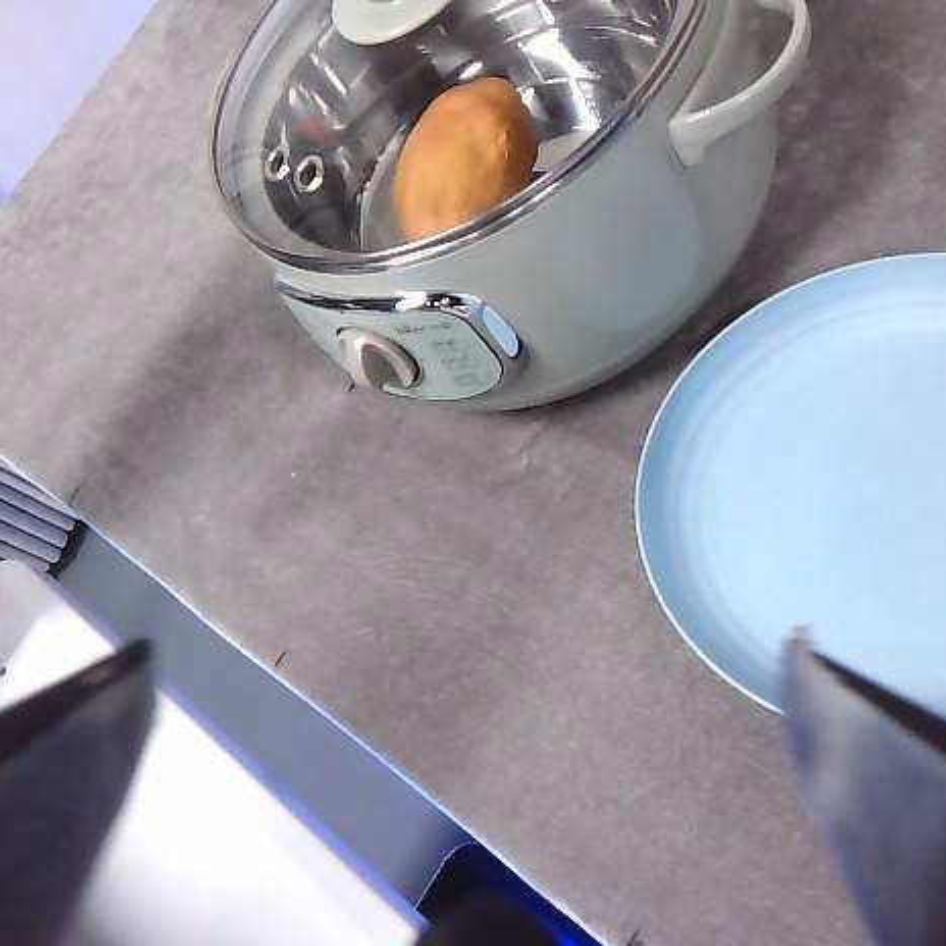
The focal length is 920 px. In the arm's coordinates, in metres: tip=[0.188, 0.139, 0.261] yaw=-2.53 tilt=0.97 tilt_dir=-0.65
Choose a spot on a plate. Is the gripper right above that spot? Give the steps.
Plate: pixel (873, 467)
Where the gripper would land: (745, 892)
Gap right in the picture ≈ 0.075 m
Gap up in the picture ≈ 0.154 m
Picture right, in the arm's axes = (cos(yaw), sin(yaw)) = (cos(-2.53), sin(-2.53)) = (-0.819, -0.574)
Picture up, in the arm's axes = (-sin(yaw), cos(yaw)) = (0.574, -0.819)
Move = gap right * picture right + gap up * picture up = 0.075 * (-0.819, -0.574) + 0.154 * (0.574, -0.819) = (0.027, -0.169) m
Goal = tip + move = (0.188, 0.139) + (0.027, -0.169) = (0.215, -0.030) m
Distance to move = sqrt(0.027^2 + (-0.169)^2) = 0.171 m
Lined up (within 0.02 m)? 0.171 >= 0.02, so no
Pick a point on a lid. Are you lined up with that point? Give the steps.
Lid: pixel (321, 107)
Where the gripper would land: (745, 892)
Gap right in the picture ≈ -0.146 m
Gap up in the picture ≈ 0.364 m
Picture right, in the arm's axes = (cos(yaw), sin(yaw)) = (cos(-2.53), sin(-2.53)) = (-0.819, -0.574)
Picture up, in the arm's axes = (-sin(yaw), cos(yaw)) = (0.574, -0.819)
Move = gap right * picture right + gap up * picture up = -0.146 * (-0.819, -0.574) + 0.364 * (0.574, -0.819) = (0.329, -0.214) m
Goal = tip + move = (0.188, 0.139) + (0.329, -0.214) = (0.517, -0.075) m
Distance to move = sqrt(0.329^2 + (-0.214)^2) = 0.392 m
Lined up (within 0.02 m)? 0.392 >= 0.02, so no
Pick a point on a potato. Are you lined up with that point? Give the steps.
Potato: pixel (469, 147)
Where the gripper would land: (745, 892)
Gap right in the picture ≈ -0.063 m
Gap up in the picture ≈ 0.300 m
Picture right, in the arm's axes = (cos(yaw), sin(yaw)) = (cos(-2.53), sin(-2.53)) = (-0.819, -0.574)
Picture up, in the arm's axes = (-sin(yaw), cos(yaw)) = (0.574, -0.819)
Move = gap right * picture right + gap up * picture up = -0.063 * (-0.819, -0.574) + 0.300 * (0.574, -0.819) = (0.224, -0.210) m
Goal = tip + move = (0.188, 0.139) + (0.224, -0.210) = (0.412, -0.071) m
Distance to move = sqrt(0.224^2 + (-0.210)^2) = 0.307 m
Lined up (within 0.02 m)? 0.307 >= 0.02, so no
